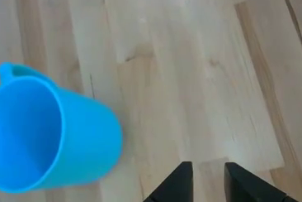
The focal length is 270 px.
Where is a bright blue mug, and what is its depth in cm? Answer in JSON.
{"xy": [42, 140], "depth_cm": 25.4}
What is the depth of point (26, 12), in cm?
33.5
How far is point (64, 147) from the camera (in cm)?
18.3
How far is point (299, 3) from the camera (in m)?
0.235
